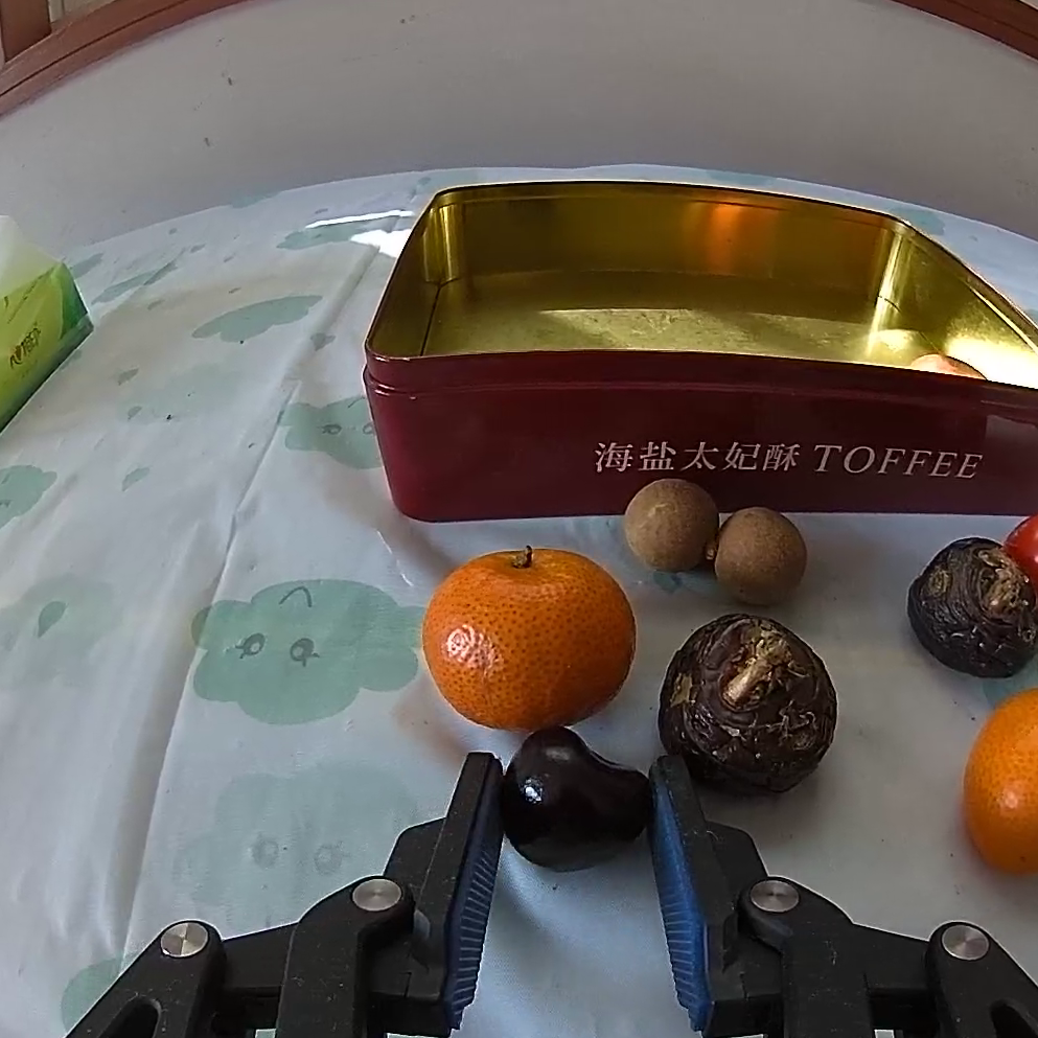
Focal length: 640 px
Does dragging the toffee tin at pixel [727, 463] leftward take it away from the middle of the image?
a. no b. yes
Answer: a. no
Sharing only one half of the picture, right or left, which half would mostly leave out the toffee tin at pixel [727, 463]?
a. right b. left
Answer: b. left
